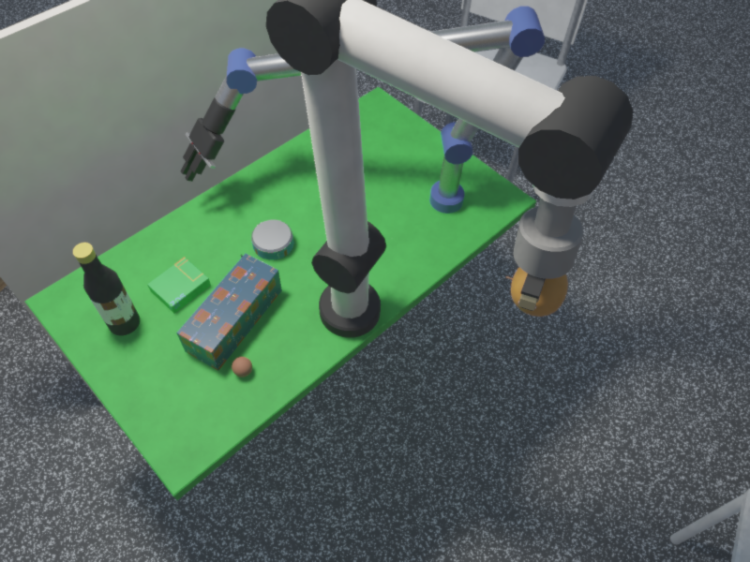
[request] Let me know the depth of the bottle at (107, 292). Tell me briefly.
[reply] Somewhere near 43.9 in.
[request] Between the surface at (24, 275) and the box at (230, 311), what's closest to the camera? Tell me briefly.
[reply] It looks like the box at (230, 311) is nearer.
[request] Tell me the distance between the camera and the can at (272, 240). Tell me briefly.
[reply] It's 52.0 in away.
[request] I want to know how far the surface at (186, 333) is from the camera. Tell me briefly.
[reply] Somewhere near 45.4 in.
